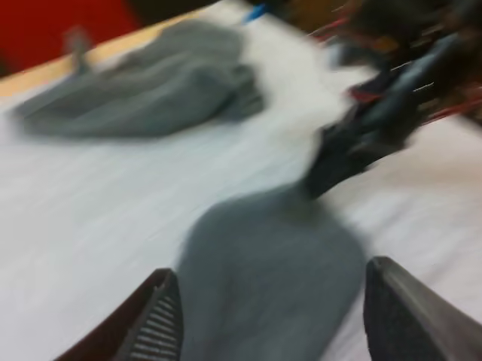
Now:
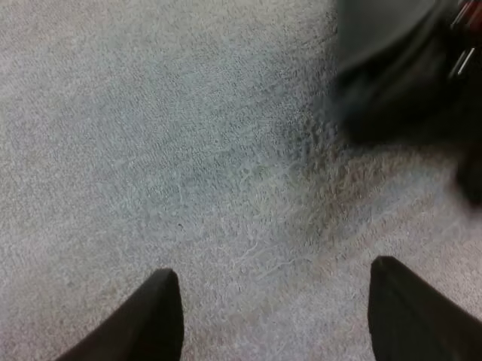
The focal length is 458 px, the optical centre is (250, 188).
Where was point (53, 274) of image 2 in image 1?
out of view
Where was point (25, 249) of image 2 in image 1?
out of view
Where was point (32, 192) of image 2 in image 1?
out of view
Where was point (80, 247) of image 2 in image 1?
out of view
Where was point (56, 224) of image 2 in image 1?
out of view
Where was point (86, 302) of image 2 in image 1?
out of view
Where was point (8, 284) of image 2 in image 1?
out of view
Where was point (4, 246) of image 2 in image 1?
out of view
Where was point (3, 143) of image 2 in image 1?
out of view
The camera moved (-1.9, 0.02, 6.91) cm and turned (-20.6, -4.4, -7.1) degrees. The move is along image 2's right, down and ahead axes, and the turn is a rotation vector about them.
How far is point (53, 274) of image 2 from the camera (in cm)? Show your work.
Same point in image 1: out of view, so can't triangulate
Estimated depth ≈ 30.1 cm
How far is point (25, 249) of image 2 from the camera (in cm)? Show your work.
Same point in image 1: out of view, so can't triangulate
Estimated depth ≈ 30.5 cm
